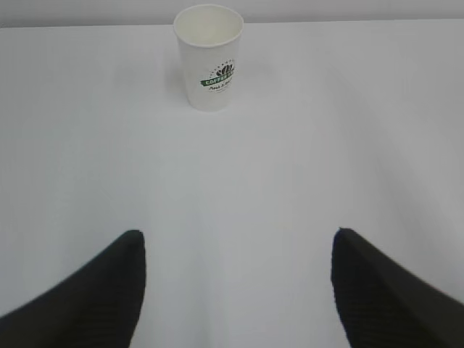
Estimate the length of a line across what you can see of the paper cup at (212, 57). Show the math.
Actual size ~ 6.9 cm
Opposite edges: (180, 57), (236, 57)
Size in the image = 236 - 180 = 56 px
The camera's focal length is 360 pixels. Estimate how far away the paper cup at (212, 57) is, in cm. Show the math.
Depth = focal length * actual size / size in the image = 360 * 6.9 / 56 = 44.4 cm
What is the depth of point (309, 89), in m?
0.544
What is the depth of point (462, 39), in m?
0.643
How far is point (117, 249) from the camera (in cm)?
10.0
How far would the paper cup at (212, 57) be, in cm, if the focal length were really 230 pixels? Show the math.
Depth = focal length * actual size / size in the image = 230 * 6.9 / 56 = 28.3 cm
